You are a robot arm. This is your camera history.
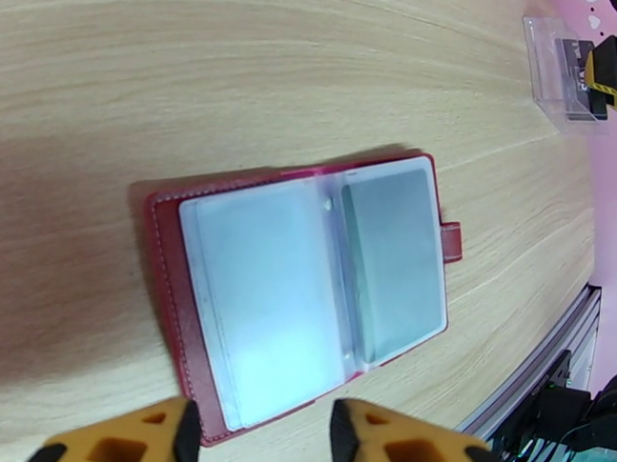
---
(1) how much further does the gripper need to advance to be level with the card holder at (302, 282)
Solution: about 73mm
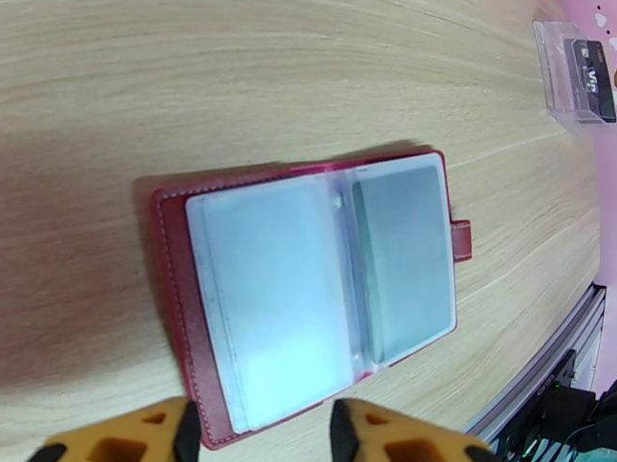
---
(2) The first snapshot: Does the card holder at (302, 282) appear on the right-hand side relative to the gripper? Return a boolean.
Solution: true
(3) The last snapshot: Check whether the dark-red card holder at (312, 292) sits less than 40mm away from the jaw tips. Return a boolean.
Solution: false
